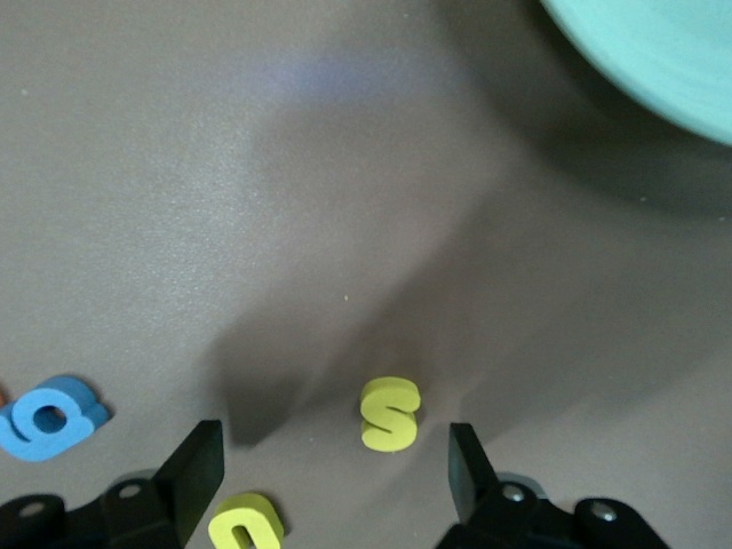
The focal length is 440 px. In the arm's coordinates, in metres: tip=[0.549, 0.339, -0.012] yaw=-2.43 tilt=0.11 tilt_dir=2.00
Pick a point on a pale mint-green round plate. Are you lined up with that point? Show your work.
Pale mint-green round plate: pixel (665, 50)
Where the gripper would land: (339, 437)
Gap right in the picture ≈ 0.092 m
Gap up in the picture ≈ 0.127 m
Picture right, in the arm's axes = (cos(yaw), sin(yaw)) = (cos(-2.43), sin(-2.43)) = (-0.757, -0.653)
Picture up, in the arm's axes = (-sin(yaw), cos(yaw)) = (0.653, -0.757)
Move = gap right * picture right + gap up * picture up = 0.092 * (-0.757, -0.653) + 0.127 * (0.653, -0.757) = (0.013, -0.156) m
New position = tip + move = (0.549, 0.339) + (0.013, -0.156) = (0.562, 0.183) m
Length of the move = sqrt(0.013^2 + (-0.156)^2) = 0.157 m
Lined up (within 0.02 m)? 0.157 >= 0.02, so no
